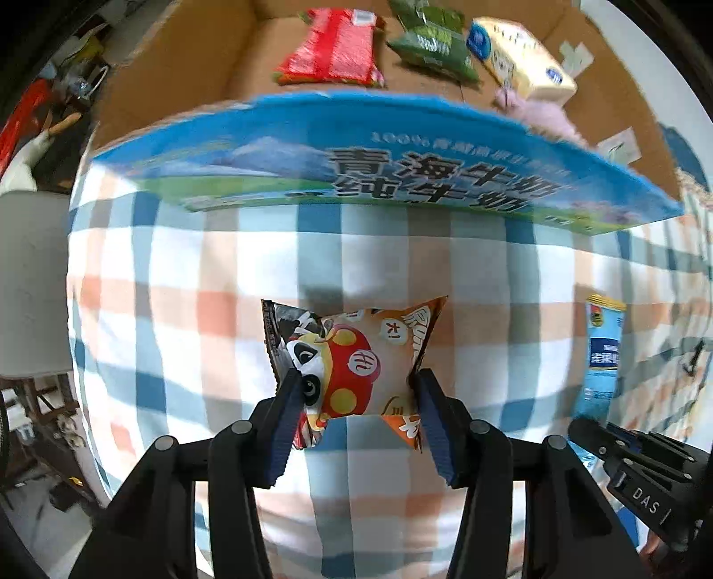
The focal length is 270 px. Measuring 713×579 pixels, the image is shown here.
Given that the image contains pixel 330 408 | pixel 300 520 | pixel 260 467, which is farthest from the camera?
pixel 300 520

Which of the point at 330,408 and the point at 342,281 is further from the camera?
the point at 342,281

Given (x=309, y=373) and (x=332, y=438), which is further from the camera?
(x=332, y=438)

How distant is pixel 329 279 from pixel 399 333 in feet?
0.213

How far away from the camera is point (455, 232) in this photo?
0.536ft

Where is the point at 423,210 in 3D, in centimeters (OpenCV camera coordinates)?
(4.0, -5.8, 16.2)

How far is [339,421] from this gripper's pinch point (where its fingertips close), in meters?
0.051

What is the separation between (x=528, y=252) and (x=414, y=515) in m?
0.214

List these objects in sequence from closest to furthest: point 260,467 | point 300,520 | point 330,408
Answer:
point 260,467 → point 330,408 → point 300,520

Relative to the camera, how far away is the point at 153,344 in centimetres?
15.7

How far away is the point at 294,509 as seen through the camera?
0.513 feet

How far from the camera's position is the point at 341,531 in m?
0.157

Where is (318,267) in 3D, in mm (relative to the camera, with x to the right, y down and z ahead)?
(-24, -21, 163)

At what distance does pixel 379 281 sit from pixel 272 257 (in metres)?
0.068

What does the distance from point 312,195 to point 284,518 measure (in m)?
0.227

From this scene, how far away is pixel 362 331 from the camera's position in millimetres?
115

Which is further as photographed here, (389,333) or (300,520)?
(300,520)

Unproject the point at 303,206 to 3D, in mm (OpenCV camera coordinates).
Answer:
(-35, -60, 162)

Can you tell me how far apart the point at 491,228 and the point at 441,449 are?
0.475 ft

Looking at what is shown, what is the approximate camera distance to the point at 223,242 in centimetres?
16.1

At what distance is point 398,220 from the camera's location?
0.534ft

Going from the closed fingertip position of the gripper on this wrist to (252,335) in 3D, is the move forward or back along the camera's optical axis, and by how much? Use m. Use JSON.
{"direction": "forward", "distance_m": 0.030}

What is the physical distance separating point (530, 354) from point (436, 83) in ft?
0.721

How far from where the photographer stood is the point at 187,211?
158mm

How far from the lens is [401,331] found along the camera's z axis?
11.6cm

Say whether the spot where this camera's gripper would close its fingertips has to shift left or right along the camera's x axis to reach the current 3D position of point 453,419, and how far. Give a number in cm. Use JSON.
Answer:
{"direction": "right", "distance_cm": 3.1}

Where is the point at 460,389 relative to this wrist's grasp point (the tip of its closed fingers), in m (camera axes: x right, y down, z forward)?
(0.066, 0.021, 0.032)
